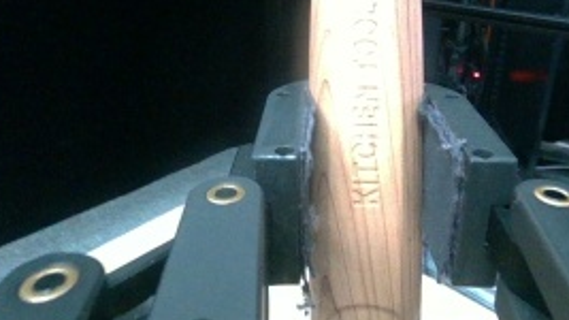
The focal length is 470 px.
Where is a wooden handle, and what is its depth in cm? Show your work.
Location: (365, 75)
Opposite edges: (316, 102), (418, 102)
Apparent size = 418 - 316 = 102 px
True size ≈ 2.0 cm
Depth = focal length · true size / apparent size = 470 · 2.0 / 102 = 9.2 cm
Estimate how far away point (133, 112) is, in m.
1.410
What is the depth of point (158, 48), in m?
1.405
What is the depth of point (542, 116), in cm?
172.4
